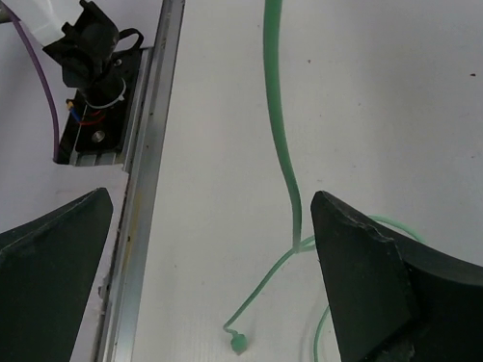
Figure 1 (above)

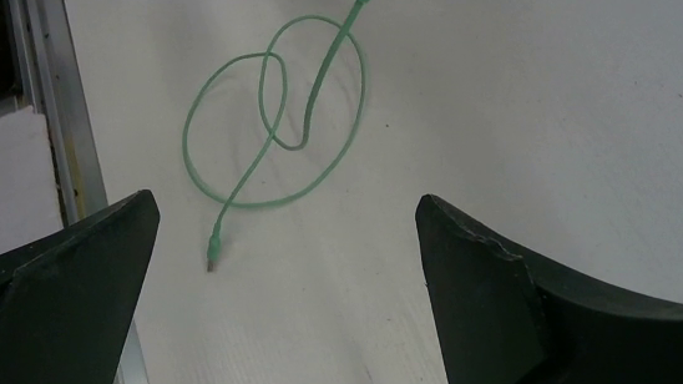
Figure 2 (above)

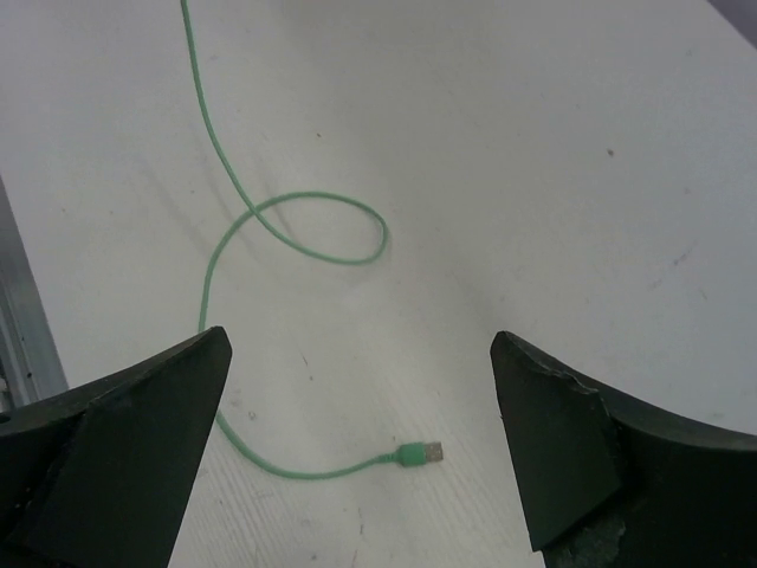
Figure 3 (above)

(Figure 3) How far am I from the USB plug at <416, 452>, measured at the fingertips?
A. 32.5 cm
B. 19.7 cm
B.
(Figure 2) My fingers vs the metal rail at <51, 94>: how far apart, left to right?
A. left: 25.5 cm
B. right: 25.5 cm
A.
